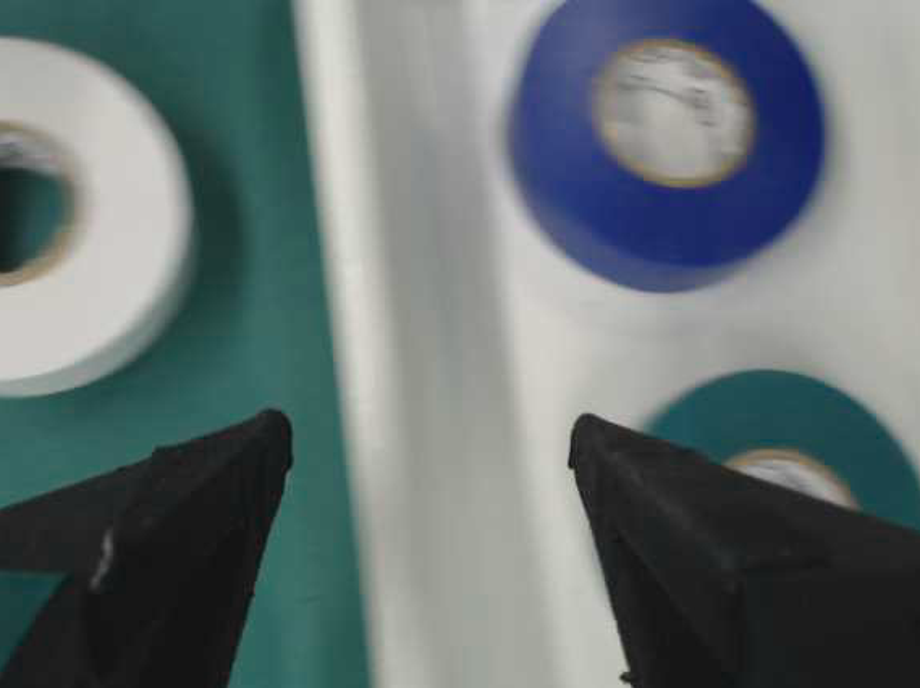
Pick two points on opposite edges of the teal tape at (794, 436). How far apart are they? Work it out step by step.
Real size ≈ 5.7 cm
Opposite edges: (686, 392), (917, 471)
Apparent size = sqrt((917 - 686)^2 + (471 - 392)^2) = 244 px
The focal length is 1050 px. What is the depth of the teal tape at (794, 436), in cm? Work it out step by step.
Distance from the camera = focal length * real size / apparent size = 1050 * 5.7 / 244 = 24.5 cm
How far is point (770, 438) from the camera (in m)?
0.24
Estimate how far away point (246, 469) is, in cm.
13.1
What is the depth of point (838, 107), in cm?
26.8
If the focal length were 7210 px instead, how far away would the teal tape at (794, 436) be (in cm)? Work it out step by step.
Distance from the camera = focal length * real size / apparent size = 7210 * 5.7 / 244 = 168.4 cm
